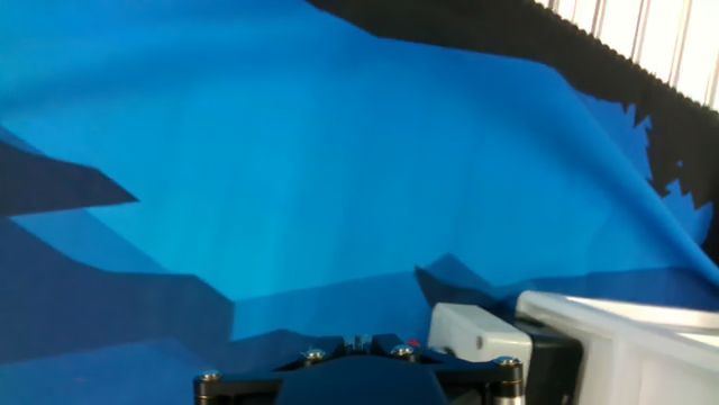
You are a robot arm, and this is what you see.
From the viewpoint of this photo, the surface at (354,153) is 340mm away.
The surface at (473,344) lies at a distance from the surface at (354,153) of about 143mm.
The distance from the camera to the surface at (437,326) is 346mm.
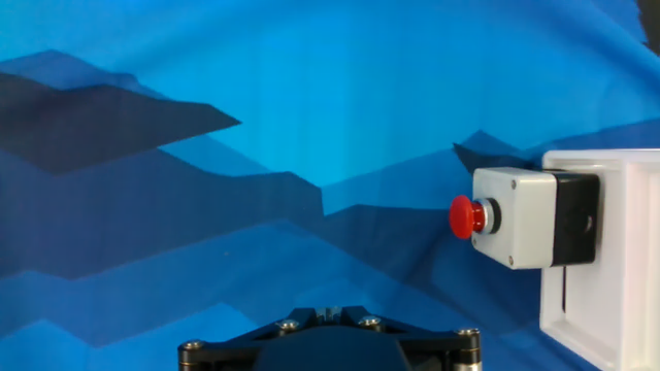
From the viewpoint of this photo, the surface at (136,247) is 381mm away.
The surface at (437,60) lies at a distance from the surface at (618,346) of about 263mm.
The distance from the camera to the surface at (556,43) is 417mm.
